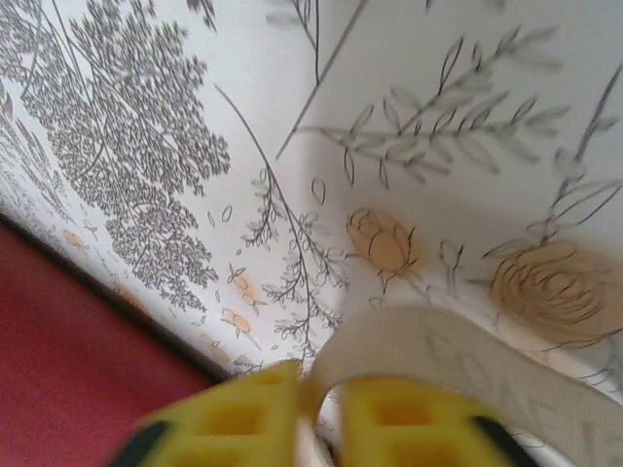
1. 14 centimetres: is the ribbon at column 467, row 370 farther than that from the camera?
no
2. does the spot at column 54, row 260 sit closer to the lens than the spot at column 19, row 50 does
no
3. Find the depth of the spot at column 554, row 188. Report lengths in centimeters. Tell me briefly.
About 6.6 centimetres.
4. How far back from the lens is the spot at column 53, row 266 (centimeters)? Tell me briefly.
23.7 centimetres or so.
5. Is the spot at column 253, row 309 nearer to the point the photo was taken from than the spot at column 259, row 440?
no
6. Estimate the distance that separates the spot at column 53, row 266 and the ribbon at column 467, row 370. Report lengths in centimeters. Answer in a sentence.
I'd say 25.1 centimetres.
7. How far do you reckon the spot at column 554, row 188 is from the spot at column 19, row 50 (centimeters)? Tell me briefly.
16.1 centimetres
